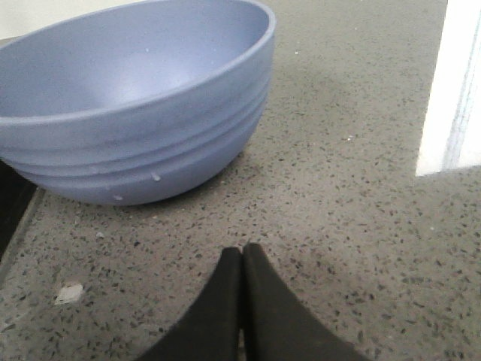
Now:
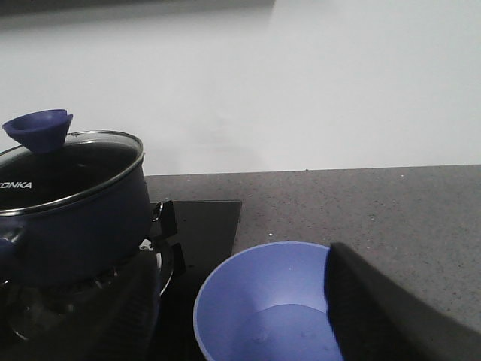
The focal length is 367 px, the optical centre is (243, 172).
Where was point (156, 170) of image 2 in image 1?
out of view
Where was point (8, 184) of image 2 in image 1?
out of view
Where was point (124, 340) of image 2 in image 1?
on the gripper
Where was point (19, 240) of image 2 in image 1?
out of view
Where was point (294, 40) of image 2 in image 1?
out of view
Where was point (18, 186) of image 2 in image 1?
out of view
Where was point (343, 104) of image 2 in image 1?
out of view
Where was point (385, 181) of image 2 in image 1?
out of view
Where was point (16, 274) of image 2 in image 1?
out of view
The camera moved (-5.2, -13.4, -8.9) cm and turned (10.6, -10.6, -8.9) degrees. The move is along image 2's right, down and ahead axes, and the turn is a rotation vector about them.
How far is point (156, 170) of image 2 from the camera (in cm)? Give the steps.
In image 1: out of view, so can't triangulate
Depth ≈ 66.9 cm
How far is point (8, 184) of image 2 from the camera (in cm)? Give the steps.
In image 1: out of view, so can't triangulate
Depth ≈ 32.9 cm
